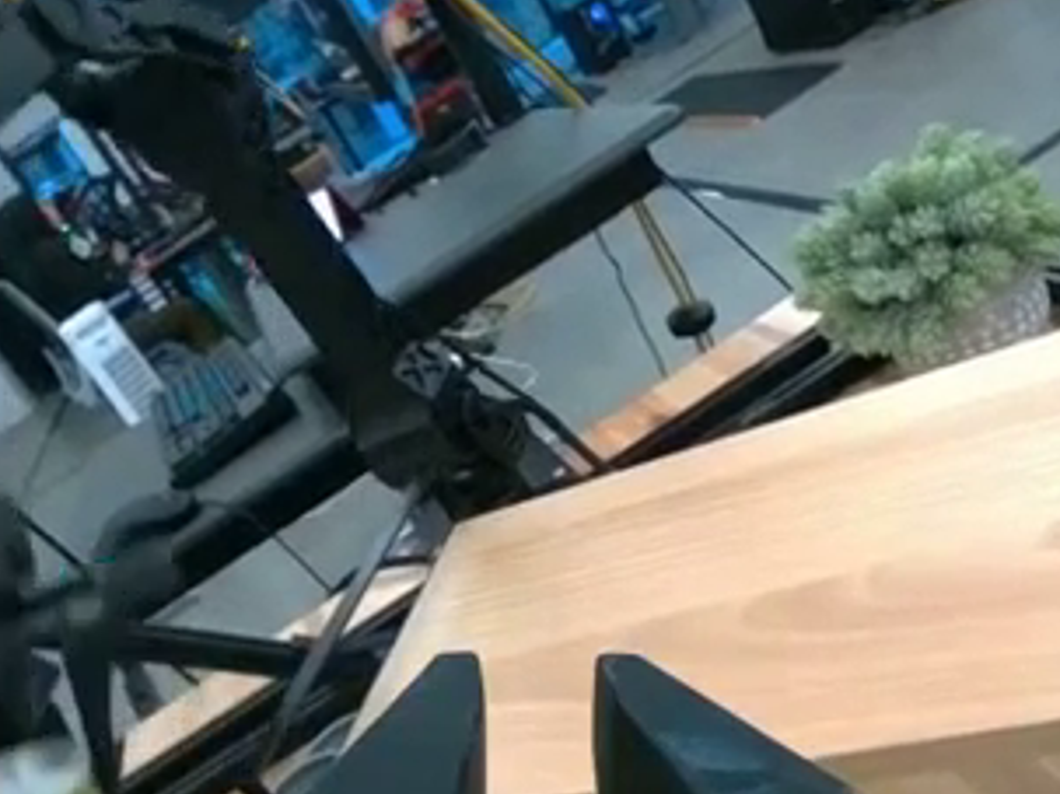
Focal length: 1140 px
Input: How much is the width of the spiky green plant @ column 946, row 229?
Output: About 9.9 cm across.
Input: Tell me the distance from the camera to the spiky green plant @ column 946, row 229.
Output: Around 62.9 cm.
